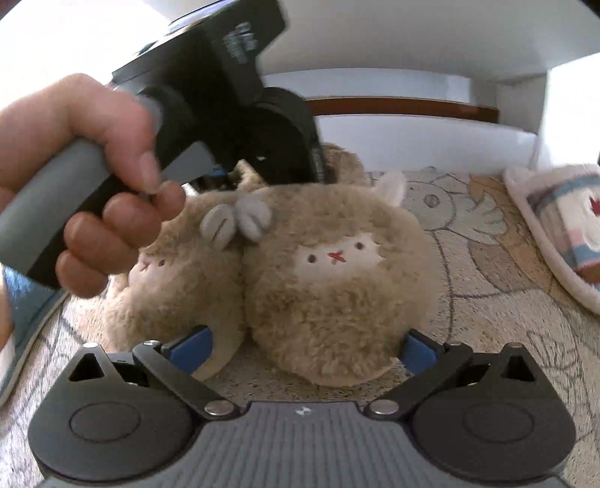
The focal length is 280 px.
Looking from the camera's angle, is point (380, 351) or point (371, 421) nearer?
point (371, 421)

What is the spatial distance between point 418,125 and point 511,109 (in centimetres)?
23.4

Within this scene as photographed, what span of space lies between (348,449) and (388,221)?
0.400 feet

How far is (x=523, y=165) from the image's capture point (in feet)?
1.03

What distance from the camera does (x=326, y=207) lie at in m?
0.14

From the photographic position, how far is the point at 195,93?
0.10 metres

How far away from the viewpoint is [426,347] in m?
0.10

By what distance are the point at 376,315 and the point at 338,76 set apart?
0.43 m

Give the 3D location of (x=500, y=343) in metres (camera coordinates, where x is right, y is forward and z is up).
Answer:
(0.143, 0.158, -0.060)

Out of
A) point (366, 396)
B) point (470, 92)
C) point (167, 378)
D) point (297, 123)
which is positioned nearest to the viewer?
point (167, 378)

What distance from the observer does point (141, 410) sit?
0.05 meters

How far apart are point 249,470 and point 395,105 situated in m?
0.50

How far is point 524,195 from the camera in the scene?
246mm

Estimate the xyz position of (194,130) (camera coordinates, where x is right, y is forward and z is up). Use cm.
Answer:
(-4.9, 11.1, 5.9)

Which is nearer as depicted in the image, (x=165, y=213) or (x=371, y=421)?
(x=371, y=421)

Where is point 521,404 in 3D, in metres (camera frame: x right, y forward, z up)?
(0.052, 0.044, -0.034)

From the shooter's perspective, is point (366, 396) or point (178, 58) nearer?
point (178, 58)

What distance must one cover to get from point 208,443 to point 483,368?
0.272 ft

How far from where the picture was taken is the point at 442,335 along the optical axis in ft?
0.55

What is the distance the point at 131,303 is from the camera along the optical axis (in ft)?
0.43

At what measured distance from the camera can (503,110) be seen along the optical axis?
35.6cm

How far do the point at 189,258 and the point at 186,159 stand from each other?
0.170ft

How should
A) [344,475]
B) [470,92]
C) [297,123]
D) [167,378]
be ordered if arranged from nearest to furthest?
[344,475]
[167,378]
[297,123]
[470,92]
